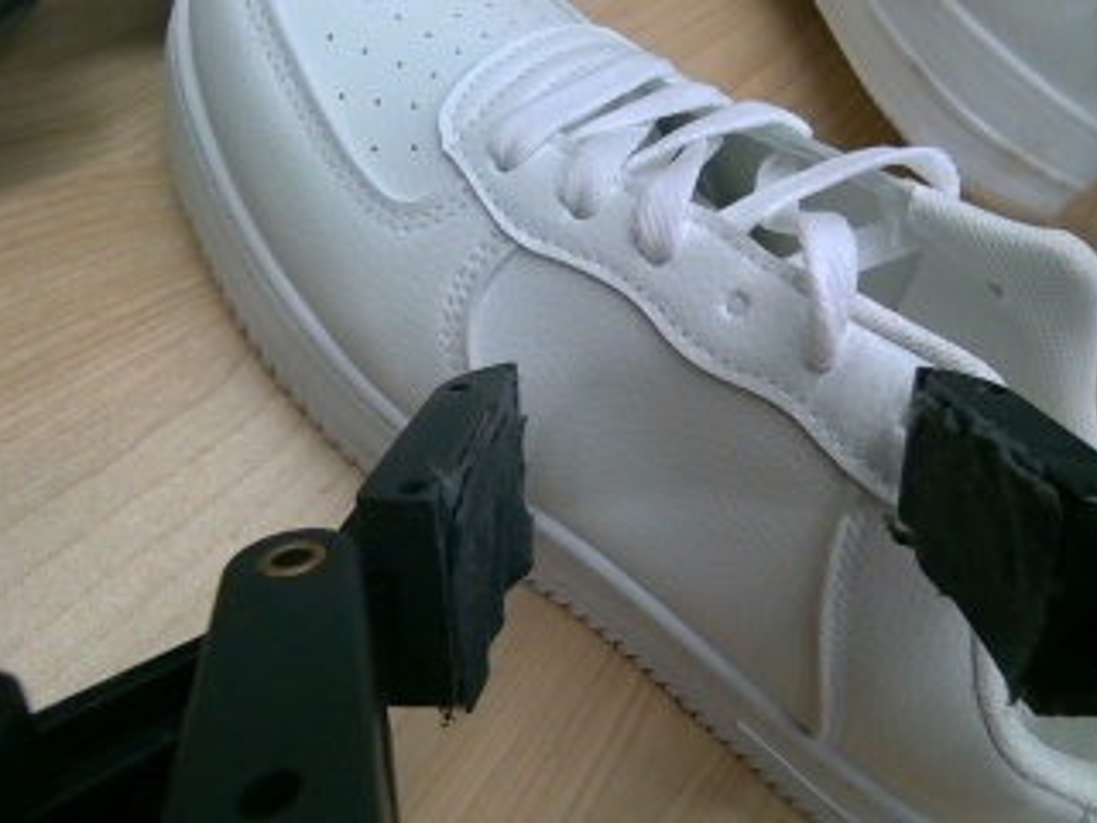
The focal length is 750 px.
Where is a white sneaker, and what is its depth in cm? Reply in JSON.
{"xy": [457, 169], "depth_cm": 13.5}
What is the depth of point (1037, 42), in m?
0.225
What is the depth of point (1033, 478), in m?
0.074
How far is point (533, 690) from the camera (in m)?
0.164
